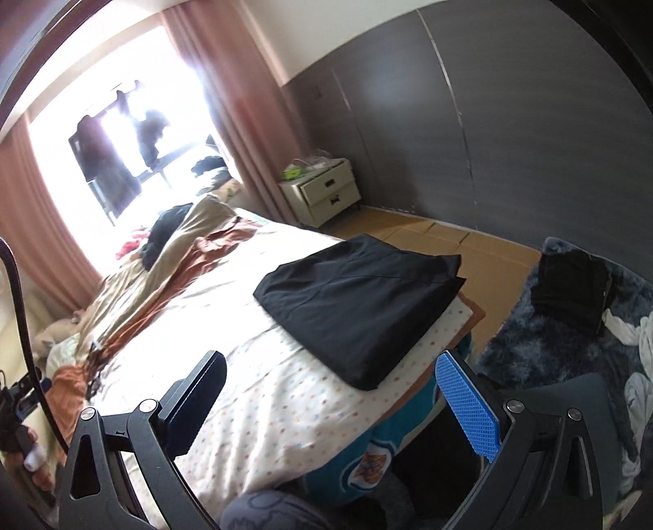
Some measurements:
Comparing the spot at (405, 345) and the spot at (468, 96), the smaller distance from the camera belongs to the spot at (405, 345).
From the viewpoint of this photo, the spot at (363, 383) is 13 in away.
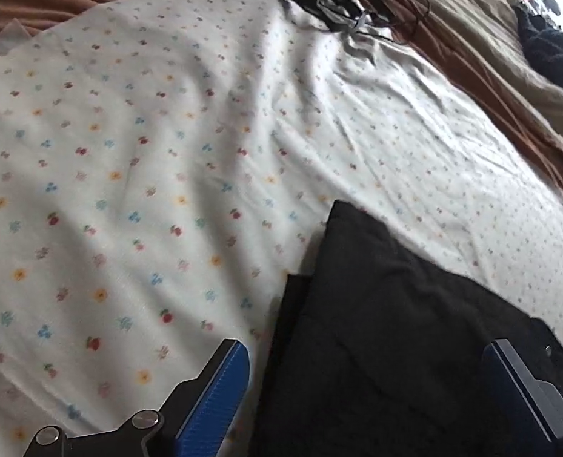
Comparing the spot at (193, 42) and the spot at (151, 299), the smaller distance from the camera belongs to the spot at (151, 299).
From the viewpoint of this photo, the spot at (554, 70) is 30 in away.
